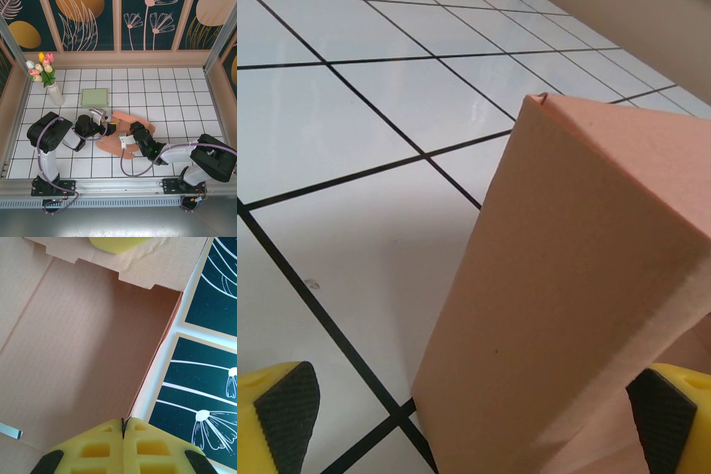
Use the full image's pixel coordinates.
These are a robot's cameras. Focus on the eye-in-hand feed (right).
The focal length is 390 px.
(1) How far off is the paper box at (599, 247) from the hand's fingertips?
[1] 5.3 cm
[2] 11.1 cm
[3] 2.5 cm
[4] 1.2 cm
Solution: 1
